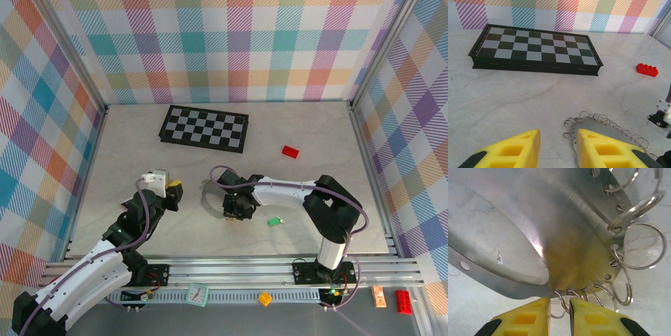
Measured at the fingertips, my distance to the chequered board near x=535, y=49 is 33.8 centimetres.
